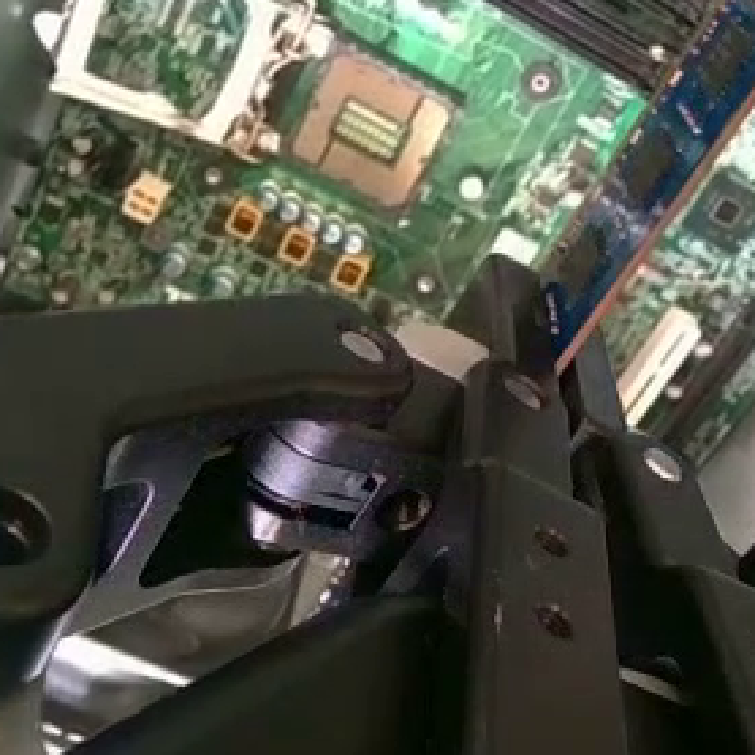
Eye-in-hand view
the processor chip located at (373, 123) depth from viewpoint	33 cm
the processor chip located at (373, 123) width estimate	4 cm
